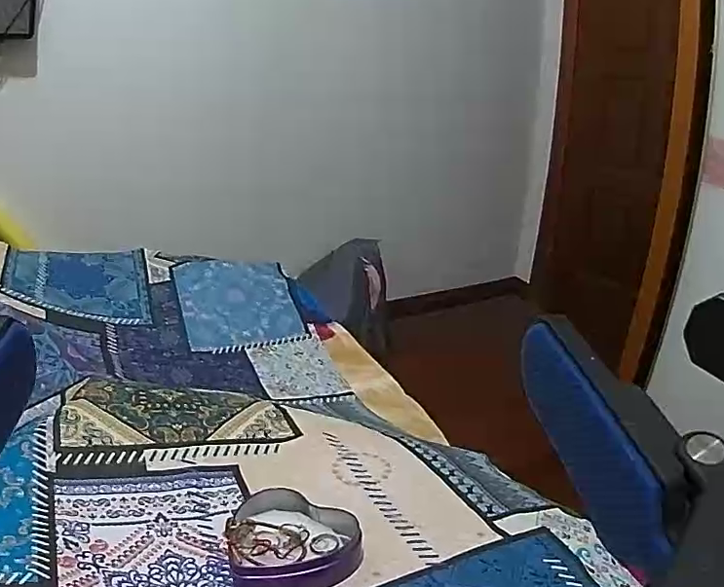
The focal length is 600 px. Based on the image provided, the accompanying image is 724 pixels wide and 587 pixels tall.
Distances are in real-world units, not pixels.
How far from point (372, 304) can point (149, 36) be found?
99.9 cm

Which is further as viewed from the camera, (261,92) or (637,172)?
(637,172)

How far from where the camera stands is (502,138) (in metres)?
2.25

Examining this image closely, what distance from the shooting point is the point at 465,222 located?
7.562 ft

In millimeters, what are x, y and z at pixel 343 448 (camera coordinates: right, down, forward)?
(-15, 156, 589)

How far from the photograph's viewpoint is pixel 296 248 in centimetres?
194.1

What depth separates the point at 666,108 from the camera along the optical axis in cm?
178.3

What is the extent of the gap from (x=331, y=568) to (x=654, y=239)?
3.718 ft

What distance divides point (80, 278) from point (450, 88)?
59.51 inches

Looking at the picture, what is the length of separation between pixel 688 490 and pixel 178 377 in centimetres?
81.1

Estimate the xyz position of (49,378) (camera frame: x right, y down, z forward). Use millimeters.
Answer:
(-347, 112, 615)

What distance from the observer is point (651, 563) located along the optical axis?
0.252ft

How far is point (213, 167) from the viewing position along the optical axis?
168.0cm

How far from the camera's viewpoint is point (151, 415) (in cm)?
57.8

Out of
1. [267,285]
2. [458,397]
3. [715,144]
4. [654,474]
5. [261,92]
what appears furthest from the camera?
[458,397]

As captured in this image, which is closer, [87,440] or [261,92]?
[87,440]

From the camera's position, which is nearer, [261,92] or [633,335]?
[633,335]

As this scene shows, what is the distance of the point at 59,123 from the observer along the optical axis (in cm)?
139.7

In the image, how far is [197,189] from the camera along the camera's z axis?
5.508 feet

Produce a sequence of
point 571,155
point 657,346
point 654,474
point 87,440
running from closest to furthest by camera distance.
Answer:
point 654,474 < point 87,440 < point 657,346 < point 571,155

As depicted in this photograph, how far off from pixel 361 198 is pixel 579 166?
2.904 ft

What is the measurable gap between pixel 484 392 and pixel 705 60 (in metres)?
1.20

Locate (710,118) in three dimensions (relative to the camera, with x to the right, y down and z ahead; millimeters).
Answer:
(786, -333, 1128)
